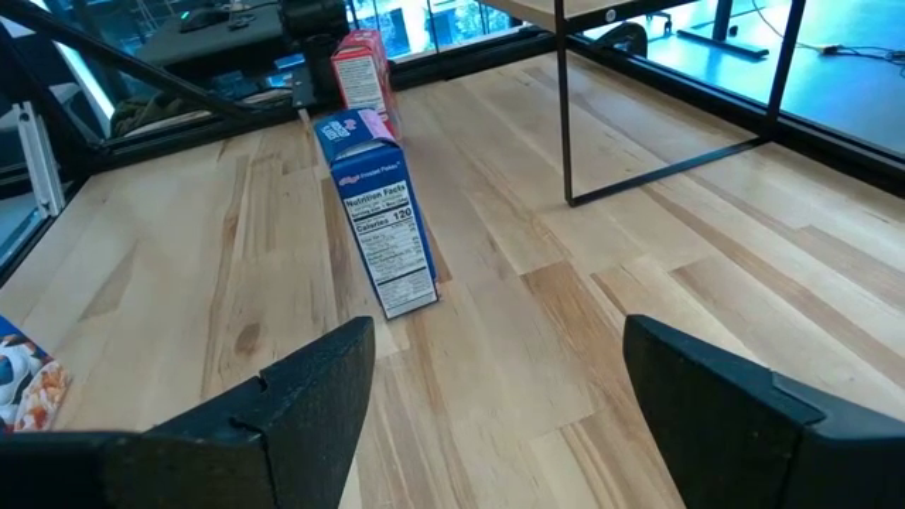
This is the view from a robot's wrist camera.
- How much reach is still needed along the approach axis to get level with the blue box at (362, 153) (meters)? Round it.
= 0.16
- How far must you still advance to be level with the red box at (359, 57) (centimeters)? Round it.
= 38
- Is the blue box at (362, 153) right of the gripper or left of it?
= left
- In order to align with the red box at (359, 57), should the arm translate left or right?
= left
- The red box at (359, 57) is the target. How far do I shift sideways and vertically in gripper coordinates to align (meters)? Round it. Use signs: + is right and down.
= -0.11, -0.08
